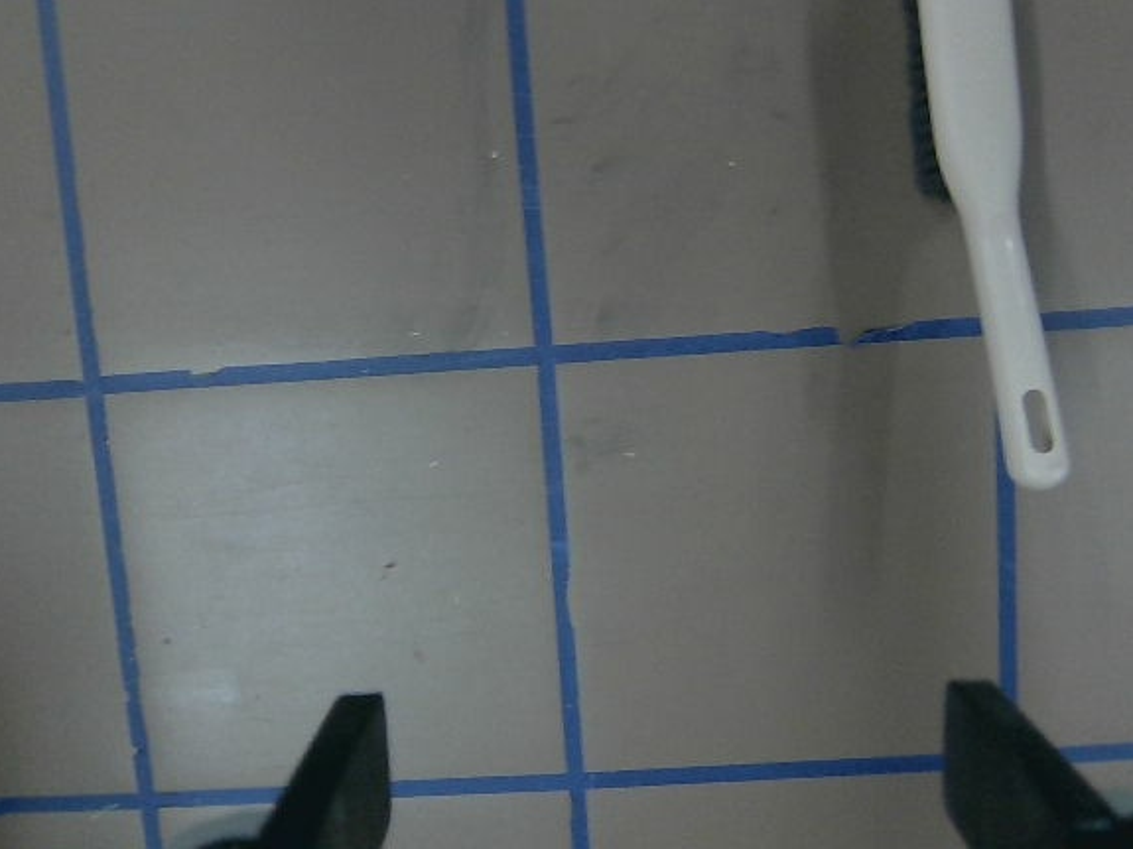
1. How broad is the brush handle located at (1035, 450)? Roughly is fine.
0.02 metres
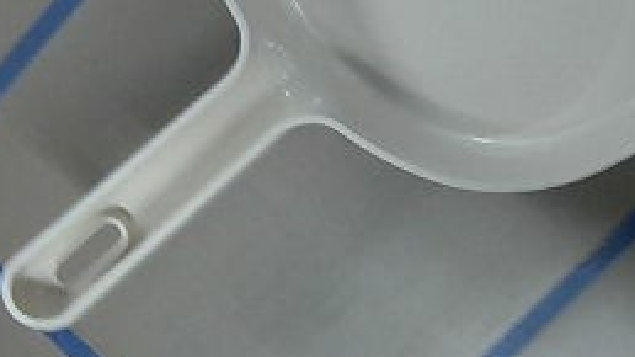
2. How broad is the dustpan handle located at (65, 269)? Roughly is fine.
0.03 metres
